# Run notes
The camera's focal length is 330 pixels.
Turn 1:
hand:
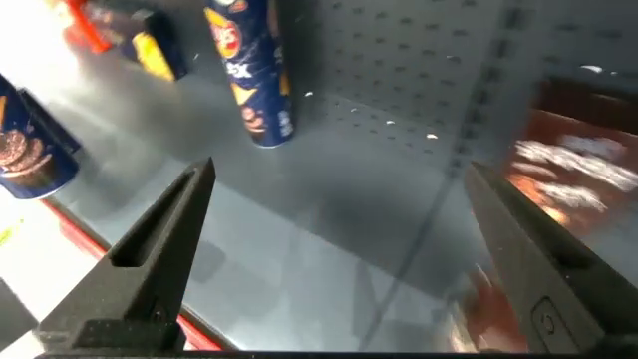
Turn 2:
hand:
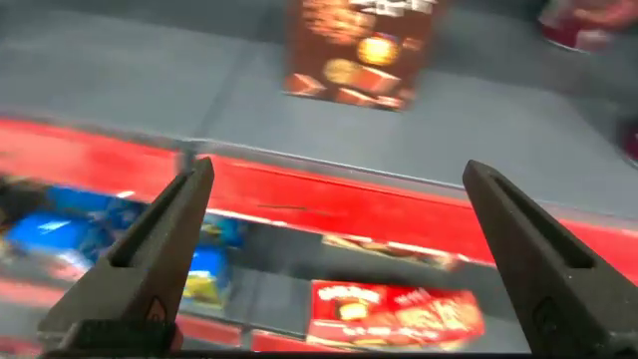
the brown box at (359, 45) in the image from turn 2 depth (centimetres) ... 21
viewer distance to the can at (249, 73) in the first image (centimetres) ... 35
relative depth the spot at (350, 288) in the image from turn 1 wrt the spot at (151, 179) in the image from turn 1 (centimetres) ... -10
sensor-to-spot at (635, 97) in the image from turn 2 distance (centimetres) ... 27
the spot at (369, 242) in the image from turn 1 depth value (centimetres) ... 35
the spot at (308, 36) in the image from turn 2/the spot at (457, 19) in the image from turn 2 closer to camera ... spot at (308, 36) in the image from turn 2
